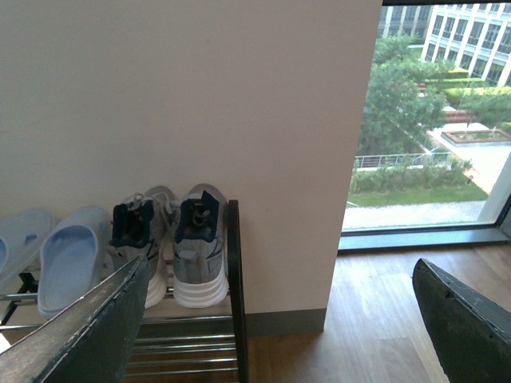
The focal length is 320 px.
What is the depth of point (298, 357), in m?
0.913
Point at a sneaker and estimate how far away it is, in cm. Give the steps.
Position in the image: (201, 285)
Opposite edges: (198, 185), (201, 307)
Apparent size = √((201 − 198)² + (307 − 185)²) = 122 px
True size ≈ 19.9 cm
Distance from the camera = focal length × true size ÷ apparent size = 320 × 19.9 ÷ 122 = 52.2 cm
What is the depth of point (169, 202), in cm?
57.2
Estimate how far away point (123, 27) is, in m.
0.481
